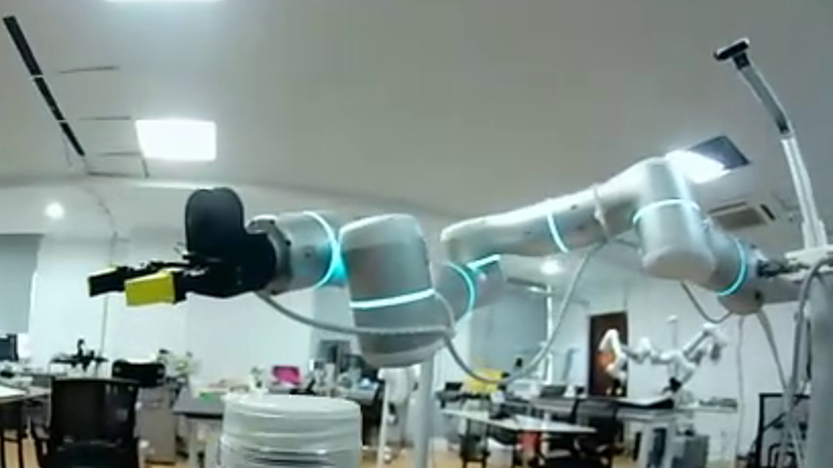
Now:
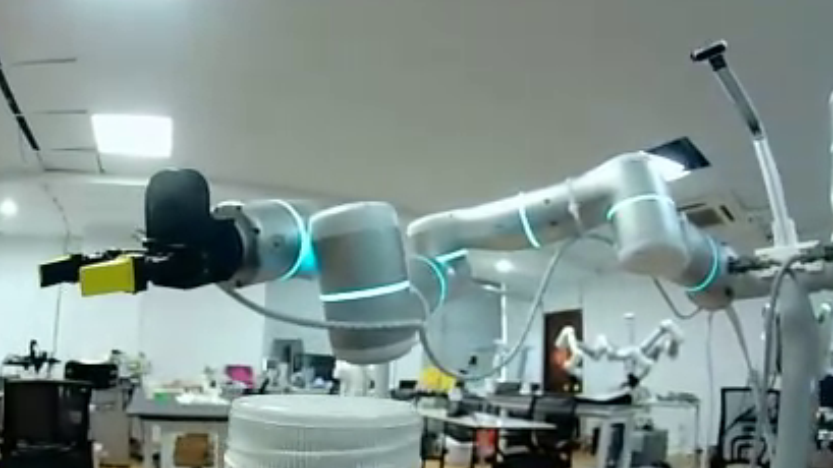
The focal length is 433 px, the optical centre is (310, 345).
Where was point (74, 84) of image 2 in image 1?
[116, 91]
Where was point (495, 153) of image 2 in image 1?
[536, 154]
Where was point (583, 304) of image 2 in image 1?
[628, 306]
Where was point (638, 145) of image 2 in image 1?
[675, 144]
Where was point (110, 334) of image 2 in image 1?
[159, 334]
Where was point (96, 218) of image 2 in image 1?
[142, 221]
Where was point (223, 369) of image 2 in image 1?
[270, 369]
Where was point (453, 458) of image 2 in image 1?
[495, 461]
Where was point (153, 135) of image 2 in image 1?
[197, 139]
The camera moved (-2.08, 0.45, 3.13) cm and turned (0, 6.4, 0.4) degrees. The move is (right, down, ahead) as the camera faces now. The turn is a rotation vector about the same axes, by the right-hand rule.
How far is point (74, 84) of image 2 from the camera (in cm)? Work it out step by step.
Same point in image 1: (116, 91)
Lens distortion: too large to triangulate
Depth by eye ≈ 175.2 cm
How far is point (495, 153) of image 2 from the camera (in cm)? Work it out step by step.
Same point in image 1: (536, 154)
Lens distortion: too large to triangulate
Depth by eye ≈ 247.8 cm
